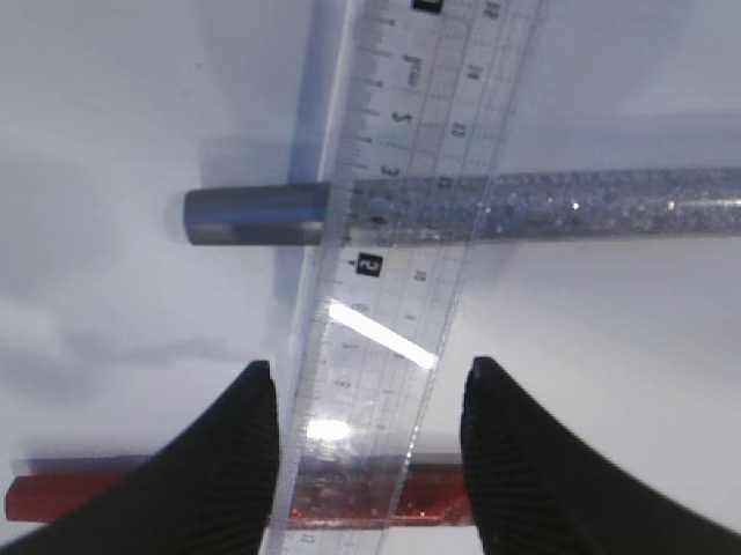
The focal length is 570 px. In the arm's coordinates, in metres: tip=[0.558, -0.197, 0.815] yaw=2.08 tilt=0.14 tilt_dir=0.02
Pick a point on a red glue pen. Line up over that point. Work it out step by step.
Red glue pen: at (48, 497)
Spot straight below the gripper: (367, 364)
Error right in the picture ≈ -0.084 m
Error up in the picture ≈ -0.049 m
Picture right, in the arm's axes = (cos(yaw), sin(yaw)) = (cos(2.08), sin(2.08)) = (-0.487, 0.873)
Picture up, in the arm's axes = (-sin(yaw), cos(yaw)) = (-0.873, -0.487)
Move = error right · picture right + error up · picture up = -0.084 · (-0.487, 0.873) + (-0.049) · (-0.873, -0.487) = (0.084, -0.049) m
New position = tip + move = (0.558, -0.197) + (0.084, -0.049) = (0.642, -0.246) m
Distance to move = √(0.084² + (-0.049)²) = 0.097 m
Lined up to begin with (within 0.02 m)? 0.097 ≥ 0.02, so no
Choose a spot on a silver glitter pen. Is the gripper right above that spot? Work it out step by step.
Silver glitter pen: at (579, 202)
Spot straight below the gripper: (367, 364)
Error right in the picture ≈ 0.041 m
Error up in the picture ≈ 0.035 m
Picture right, in the arm's axes = (cos(yaw), sin(yaw)) = (cos(2.08), sin(2.08)) = (-0.487, 0.873)
Picture up, in the arm's axes = (-sin(yaw), cos(yaw)) = (-0.873, -0.487)
Move = error right · picture right + error up · picture up = 0.041 · (-0.487, 0.873) + 0.035 · (-0.873, -0.487) = (-0.051, 0.019) m
New position = tip + move = (0.558, -0.197) + (-0.051, 0.019) = (0.507, -0.178) m
Distance to move = √((-0.051)² + 0.019²) = 0.054 m
Lined up (within 0.02 m)? 0.054 ≥ 0.02, so no
